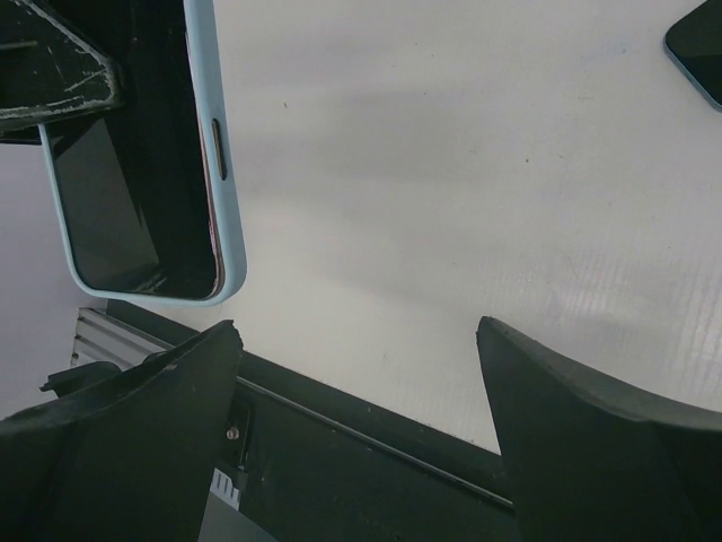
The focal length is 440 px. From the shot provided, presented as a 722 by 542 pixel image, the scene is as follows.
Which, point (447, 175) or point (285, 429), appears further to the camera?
point (285, 429)

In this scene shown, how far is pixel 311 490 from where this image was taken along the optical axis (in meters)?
0.414

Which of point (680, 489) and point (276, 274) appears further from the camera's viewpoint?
point (276, 274)

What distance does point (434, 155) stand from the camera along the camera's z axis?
371mm

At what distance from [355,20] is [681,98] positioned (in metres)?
0.293

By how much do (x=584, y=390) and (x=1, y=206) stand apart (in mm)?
738

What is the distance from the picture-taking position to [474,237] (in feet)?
1.141

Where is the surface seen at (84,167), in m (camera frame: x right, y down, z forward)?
(-0.102, -0.040, 0.160)

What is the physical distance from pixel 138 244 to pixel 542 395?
14.2 centimetres

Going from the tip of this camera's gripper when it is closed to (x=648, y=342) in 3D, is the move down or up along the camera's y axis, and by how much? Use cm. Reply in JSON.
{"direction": "down", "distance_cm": 2.4}

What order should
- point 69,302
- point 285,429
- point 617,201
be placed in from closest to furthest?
point 617,201, point 285,429, point 69,302

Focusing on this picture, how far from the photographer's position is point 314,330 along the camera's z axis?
0.430 metres

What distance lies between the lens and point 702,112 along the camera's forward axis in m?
0.272

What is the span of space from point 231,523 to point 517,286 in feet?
1.288

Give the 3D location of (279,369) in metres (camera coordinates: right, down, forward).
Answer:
(-0.085, 0.095, 0.453)

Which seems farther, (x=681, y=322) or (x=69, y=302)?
(x=69, y=302)

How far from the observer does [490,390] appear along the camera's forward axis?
0.135m

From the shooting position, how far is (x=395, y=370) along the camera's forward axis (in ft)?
1.239

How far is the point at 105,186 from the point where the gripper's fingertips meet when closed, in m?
0.105

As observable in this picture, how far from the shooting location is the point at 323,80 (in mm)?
447

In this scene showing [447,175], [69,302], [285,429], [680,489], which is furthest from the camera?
[69,302]

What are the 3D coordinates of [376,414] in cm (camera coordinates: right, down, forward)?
(1.2, 12.1, 38.6)

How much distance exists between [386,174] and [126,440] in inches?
13.66

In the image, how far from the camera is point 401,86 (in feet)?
1.295

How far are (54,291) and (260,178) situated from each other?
0.417 m

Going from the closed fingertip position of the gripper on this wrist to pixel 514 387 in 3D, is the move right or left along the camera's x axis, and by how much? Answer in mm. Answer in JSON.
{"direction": "right", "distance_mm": 41}

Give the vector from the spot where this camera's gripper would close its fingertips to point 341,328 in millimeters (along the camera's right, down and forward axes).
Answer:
(-18, 30, 263)
